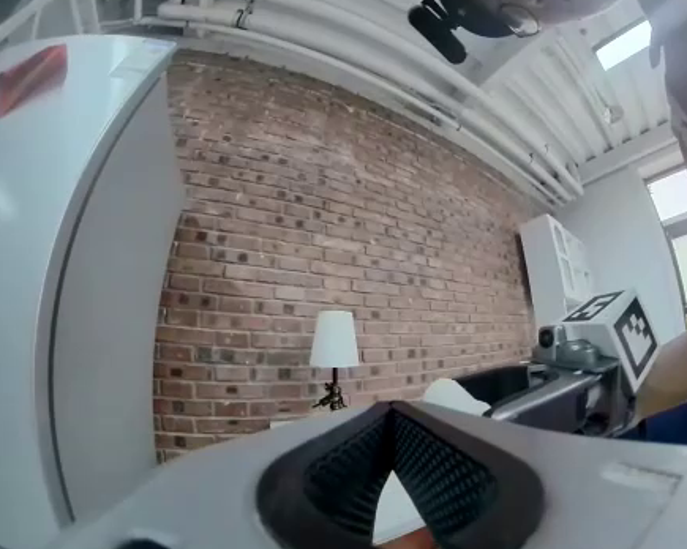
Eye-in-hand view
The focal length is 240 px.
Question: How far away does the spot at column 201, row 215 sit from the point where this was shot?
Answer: About 0.855 meters from the camera.

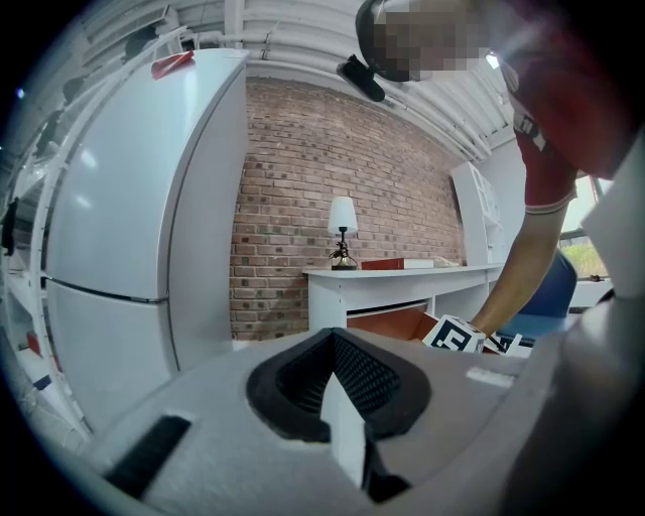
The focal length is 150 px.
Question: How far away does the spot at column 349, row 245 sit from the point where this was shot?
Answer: About 0.954 meters from the camera.

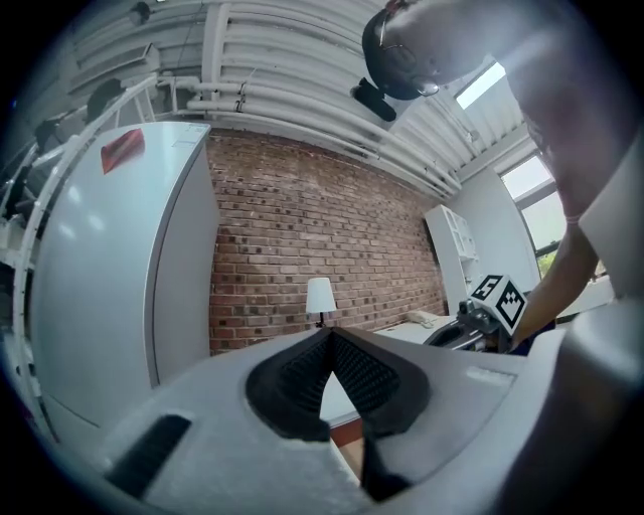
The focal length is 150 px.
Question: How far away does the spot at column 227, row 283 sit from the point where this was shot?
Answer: About 0.752 meters from the camera.

